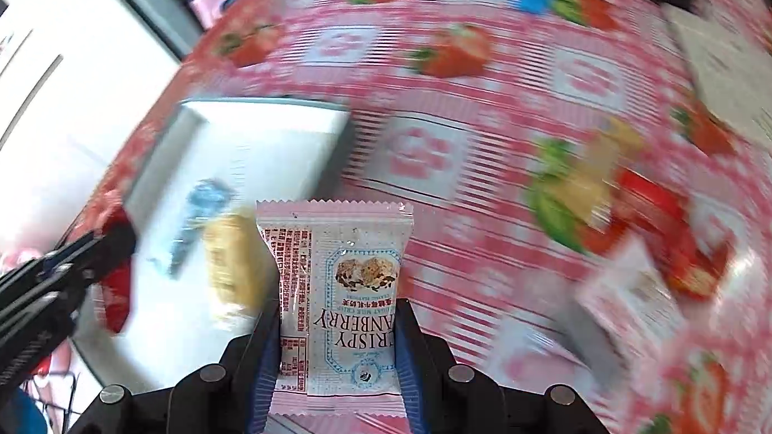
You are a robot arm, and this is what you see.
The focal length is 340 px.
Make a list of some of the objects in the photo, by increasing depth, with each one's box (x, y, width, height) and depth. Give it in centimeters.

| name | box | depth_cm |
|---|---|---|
| gold snack packet | [550, 118, 94, 110] | 17.4 |
| gold snack packet | [203, 208, 70, 110] | 23.9 |

